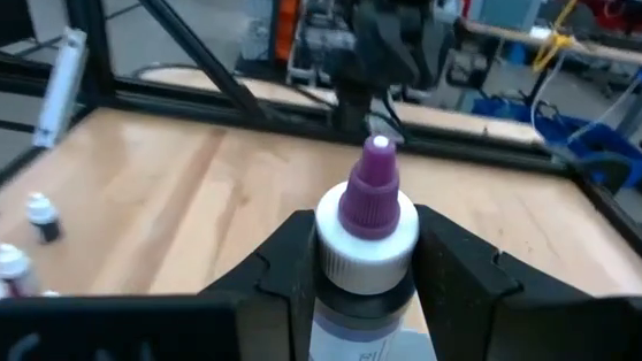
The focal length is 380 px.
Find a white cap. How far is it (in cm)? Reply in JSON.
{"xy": [40, 209], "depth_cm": 31.2}
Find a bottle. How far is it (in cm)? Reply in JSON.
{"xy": [12, 262], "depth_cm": 26.4}
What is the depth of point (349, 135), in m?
0.545
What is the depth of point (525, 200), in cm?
51.2
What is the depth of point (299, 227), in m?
0.089
